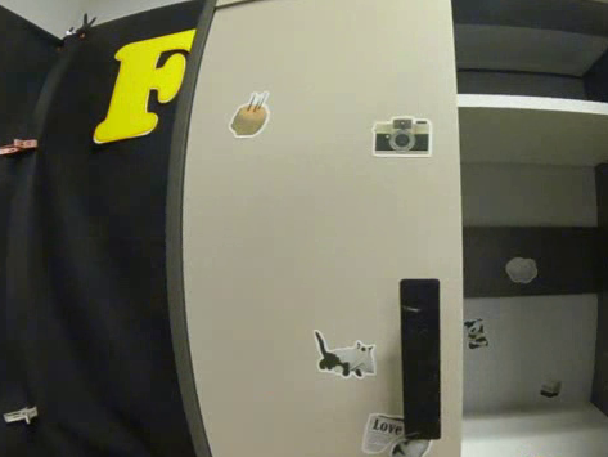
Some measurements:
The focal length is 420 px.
Input: Would you say the point at (278, 291) sits under 34 inches away from the camera?
A. Yes
B. No
Output: A
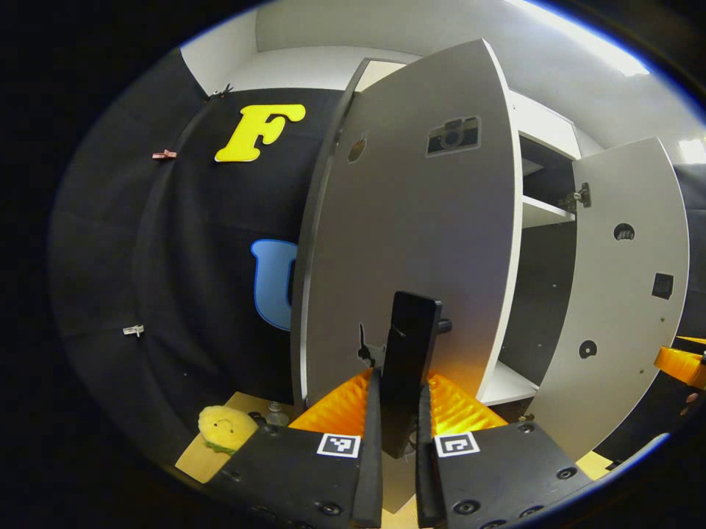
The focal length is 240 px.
Input: Would you say the point at (405, 311) sits under 6 inches away from the camera?
A. No
B. Yes
Output: B
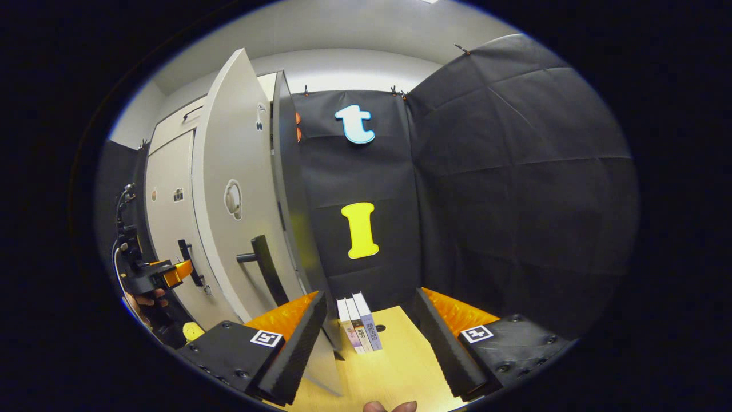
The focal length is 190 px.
Input: Would you say the point at (320, 190) sits under 43 inches away from the camera?
A. No
B. Yes
Output: B
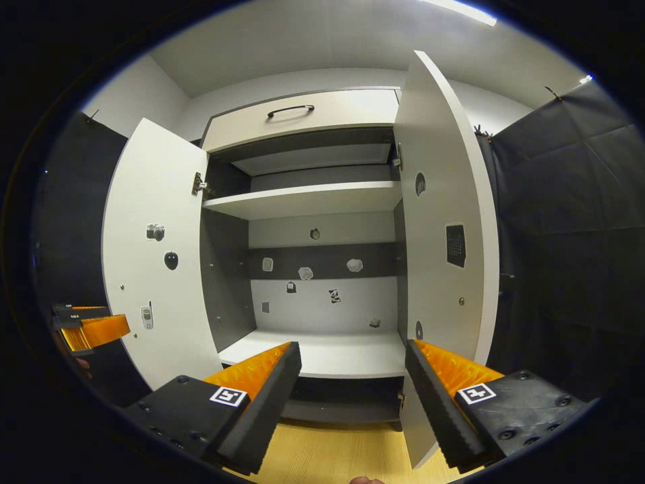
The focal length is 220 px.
Input: Would you say the point at (534, 258) sits under 5 inches away from the camera?
A. Yes
B. No
Output: B
